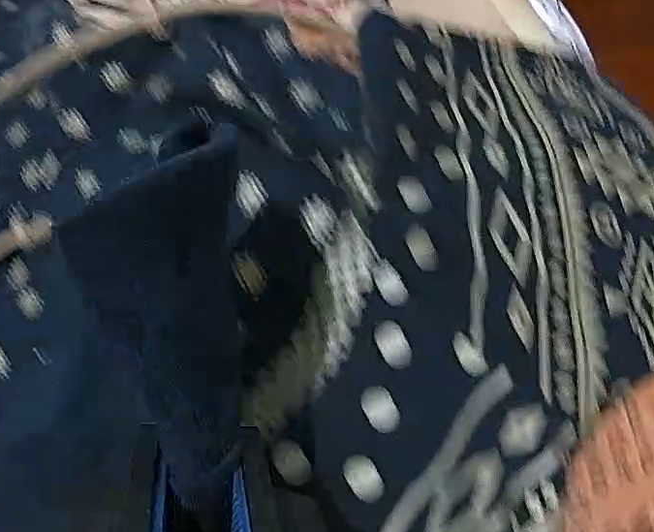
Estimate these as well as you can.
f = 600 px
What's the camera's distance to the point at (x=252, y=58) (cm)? 19.1 cm.
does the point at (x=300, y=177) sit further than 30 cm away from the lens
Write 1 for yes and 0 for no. 0
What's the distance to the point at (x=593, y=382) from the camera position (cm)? 15.3 cm.
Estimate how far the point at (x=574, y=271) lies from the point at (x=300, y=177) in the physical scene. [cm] 8.9 cm.
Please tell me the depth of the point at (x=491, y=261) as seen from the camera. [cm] 16.9 cm.
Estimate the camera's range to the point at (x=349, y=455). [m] 0.140 m.
